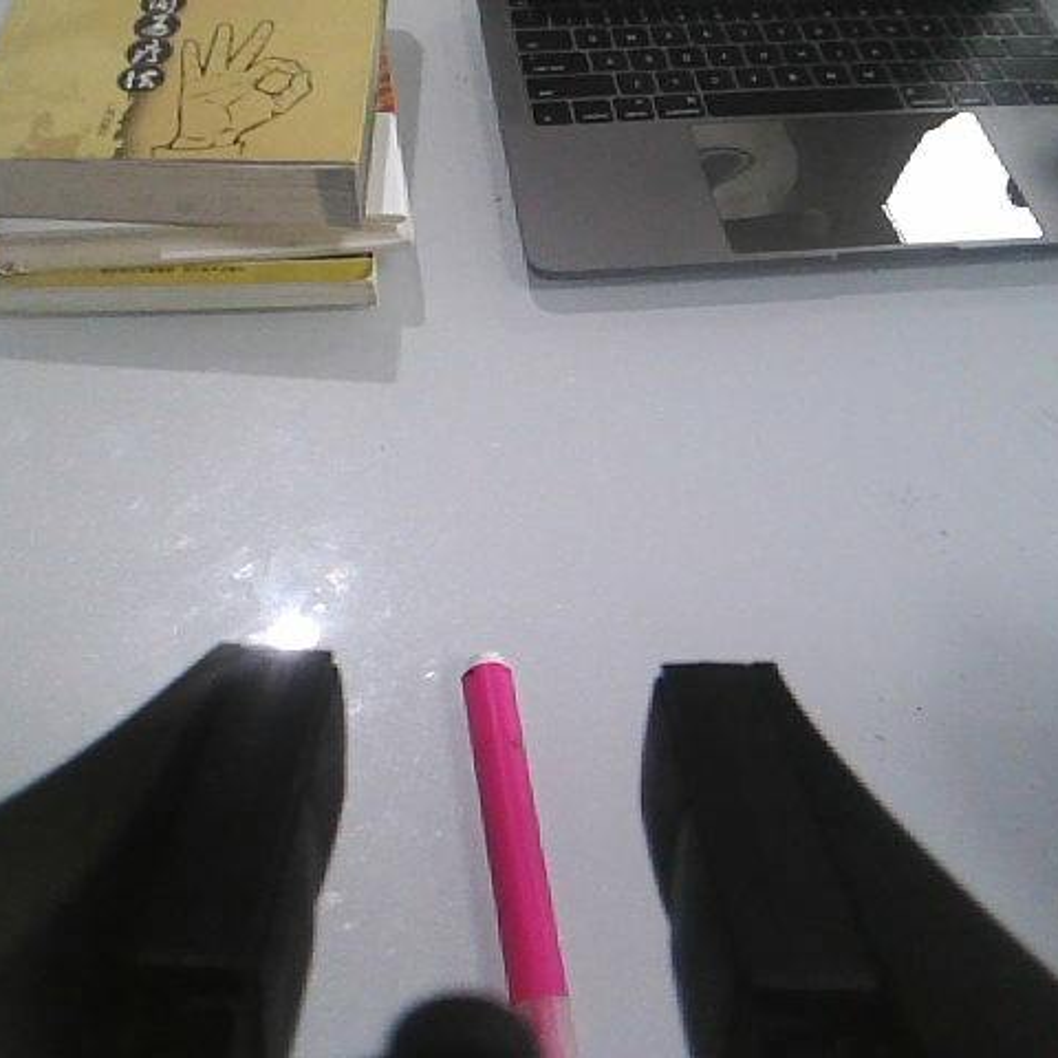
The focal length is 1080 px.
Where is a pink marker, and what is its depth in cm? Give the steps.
Position in the image: (536, 979)
Edges: (489, 862), (544, 853)
Apparent size = √((544 − 489)² + (862 − 853)²) = 56 px
Actual size ≈ 1.5 cm
Distance = focal length × actual size ÷ apparent size = 1080 × 1.5 ÷ 56 = 28.9 cm
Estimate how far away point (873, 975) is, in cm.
7.2
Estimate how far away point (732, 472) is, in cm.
38.8
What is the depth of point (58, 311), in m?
0.415
